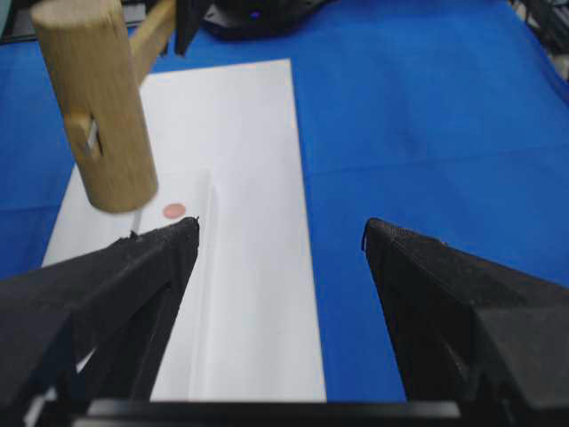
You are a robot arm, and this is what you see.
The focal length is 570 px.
Tell me how far into the scene the surface at x=438, y=306 sits, measured from the camera.
Measured from the camera, the surface at x=438, y=306 is 4.3 in away.
What distance is the surface at x=199, y=264 from the camera at?
The surface at x=199, y=264 has a depth from the camera of 17.9 in.
How distant is the surface at x=505, y=324 from the surface at x=438, y=306?
The segment joining the surface at x=438, y=306 and the surface at x=505, y=324 has a length of 0.6 in.
The surface at x=215, y=345 or the surface at x=51, y=135, which one's closer?
Between the surface at x=51, y=135 and the surface at x=215, y=345, the one closer to the camera is the surface at x=215, y=345.
How far off is the surface at x=505, y=324 from whoever took this picture?
In camera coordinates, the surface at x=505, y=324 has a depth of 3.8 in.
